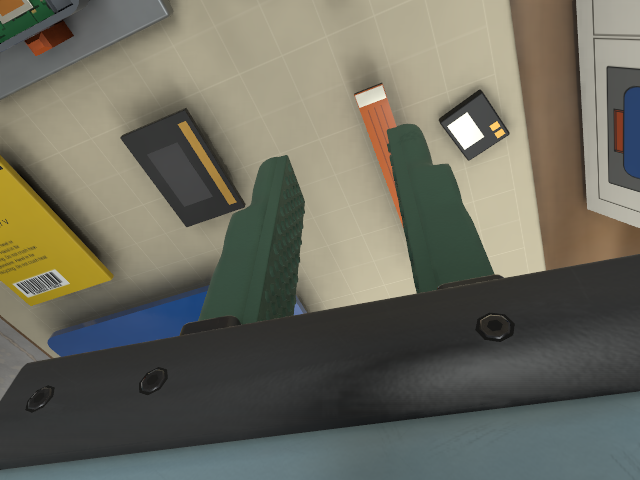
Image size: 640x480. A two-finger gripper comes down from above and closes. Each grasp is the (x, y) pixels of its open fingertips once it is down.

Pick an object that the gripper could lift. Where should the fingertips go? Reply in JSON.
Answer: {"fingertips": [[141, 182], [243, 143]]}

